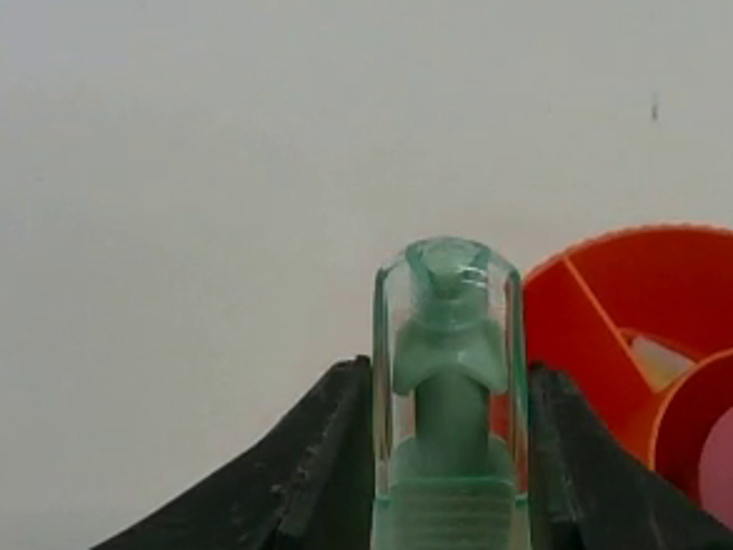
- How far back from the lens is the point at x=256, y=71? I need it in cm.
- 36.8 cm
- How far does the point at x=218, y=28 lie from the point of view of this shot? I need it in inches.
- 14.7 in
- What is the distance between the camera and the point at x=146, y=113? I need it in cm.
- 35.4 cm
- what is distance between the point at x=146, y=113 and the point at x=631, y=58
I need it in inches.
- 7.6 in
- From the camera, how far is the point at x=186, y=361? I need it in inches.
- 12.5 in
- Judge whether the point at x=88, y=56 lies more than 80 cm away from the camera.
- No
